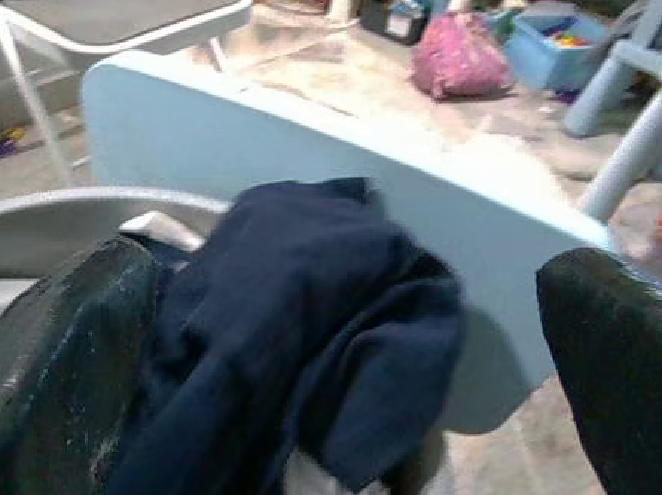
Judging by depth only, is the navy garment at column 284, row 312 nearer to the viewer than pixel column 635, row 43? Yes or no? yes
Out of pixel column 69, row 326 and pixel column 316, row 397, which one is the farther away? Pixel column 316, row 397.
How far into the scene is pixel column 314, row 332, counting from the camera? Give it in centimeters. 27.9 cm from the camera.
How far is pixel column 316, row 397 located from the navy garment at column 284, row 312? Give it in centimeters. Around 4.4 cm, point to point.
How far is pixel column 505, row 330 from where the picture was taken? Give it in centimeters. Close to 39.7 cm.
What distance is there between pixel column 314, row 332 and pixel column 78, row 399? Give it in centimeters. The distance is about 21.1 cm.
